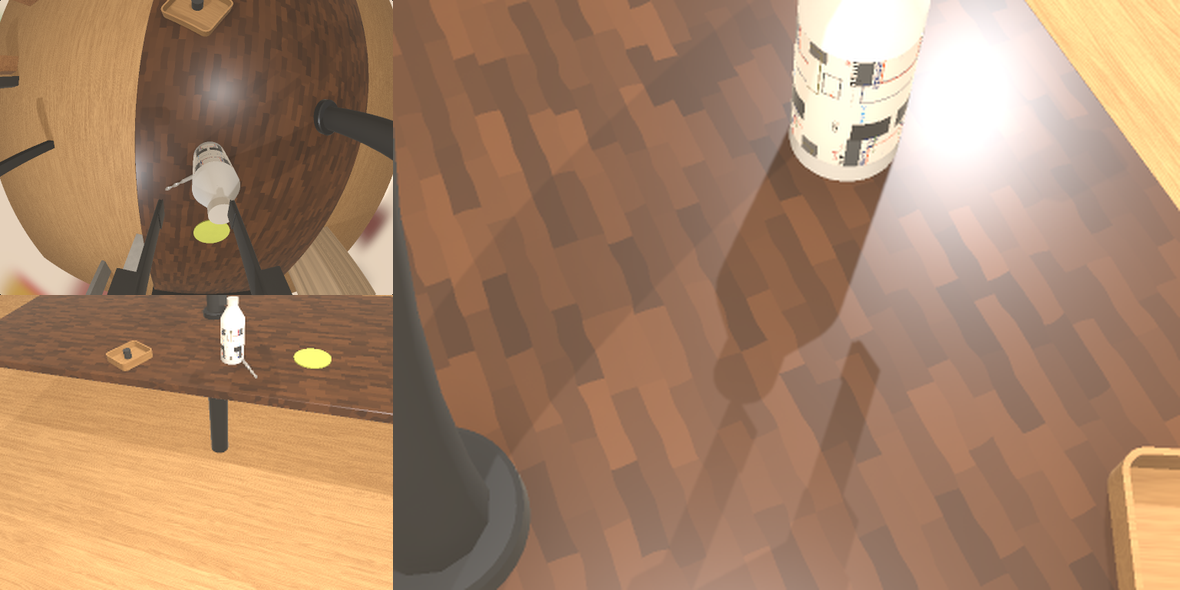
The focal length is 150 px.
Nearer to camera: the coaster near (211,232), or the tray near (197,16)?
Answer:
The tray
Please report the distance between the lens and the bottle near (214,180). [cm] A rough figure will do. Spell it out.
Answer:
Eighteen centimetres
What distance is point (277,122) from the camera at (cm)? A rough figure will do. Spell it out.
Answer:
Twenty-nine centimetres
